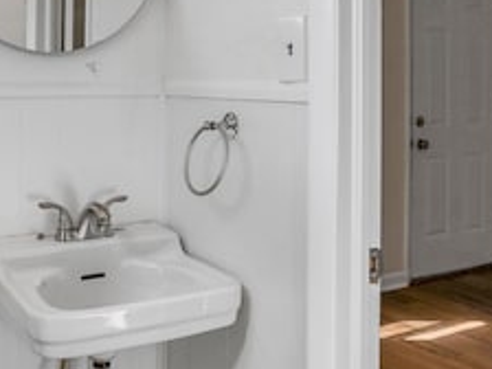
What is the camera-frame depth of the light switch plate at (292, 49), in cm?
139.4
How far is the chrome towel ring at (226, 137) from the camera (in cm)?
164.3
